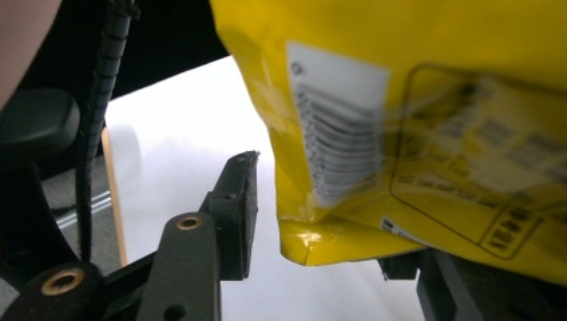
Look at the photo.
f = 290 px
1. For this image, determine the depth of the spot at <15, 187>.
From the look of it, the spot at <15, 187> is 0.252 m from the camera.
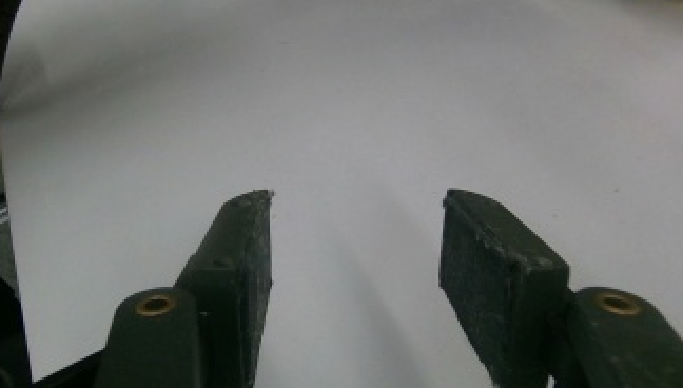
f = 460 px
2. For this image, determine the depth of the spot at <502, 239>.
From the look of it, the spot at <502, 239> is 0.077 m from the camera.
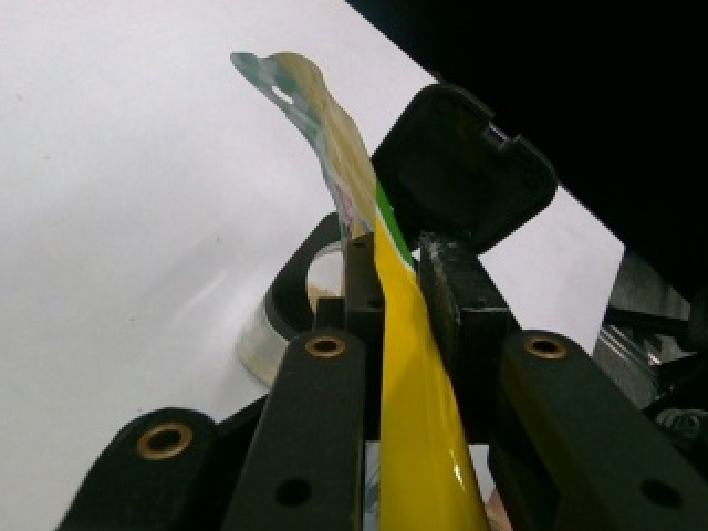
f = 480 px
3. For this image, determine the depth of the spot at <54, 401>.
From the look of it, the spot at <54, 401> is 0.228 m from the camera.
